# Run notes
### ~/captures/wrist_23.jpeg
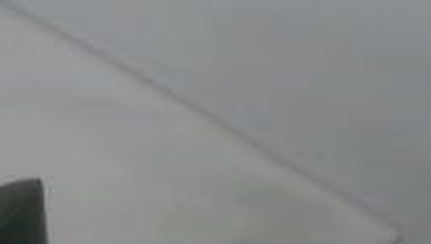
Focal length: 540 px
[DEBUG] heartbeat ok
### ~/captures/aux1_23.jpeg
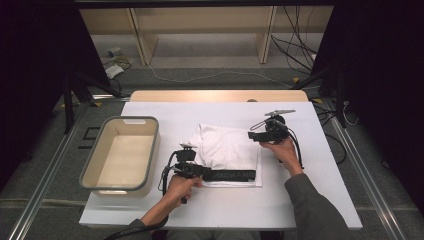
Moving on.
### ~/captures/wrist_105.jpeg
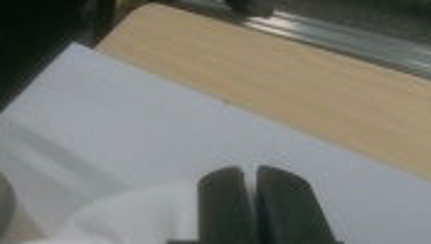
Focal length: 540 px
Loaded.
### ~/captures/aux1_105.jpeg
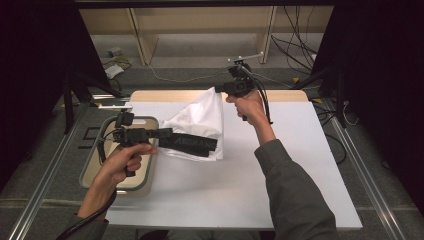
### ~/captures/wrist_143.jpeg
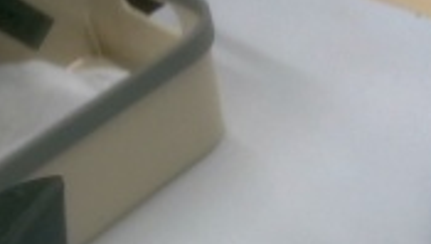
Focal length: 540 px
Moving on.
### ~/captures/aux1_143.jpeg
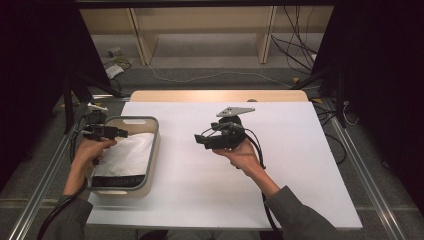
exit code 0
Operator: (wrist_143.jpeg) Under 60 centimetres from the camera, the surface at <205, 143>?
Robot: Yep
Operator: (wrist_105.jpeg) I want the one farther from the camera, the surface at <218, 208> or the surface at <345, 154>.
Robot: The surface at <345, 154>
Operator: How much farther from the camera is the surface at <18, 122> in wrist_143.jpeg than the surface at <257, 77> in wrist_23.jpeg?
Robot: 18.6 centimetres
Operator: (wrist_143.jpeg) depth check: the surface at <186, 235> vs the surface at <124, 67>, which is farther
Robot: The surface at <124, 67>
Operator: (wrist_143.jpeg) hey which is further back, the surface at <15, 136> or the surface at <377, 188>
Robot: The surface at <15, 136>
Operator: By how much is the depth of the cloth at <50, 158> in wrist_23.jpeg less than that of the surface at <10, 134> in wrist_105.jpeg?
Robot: 31.2 centimetres
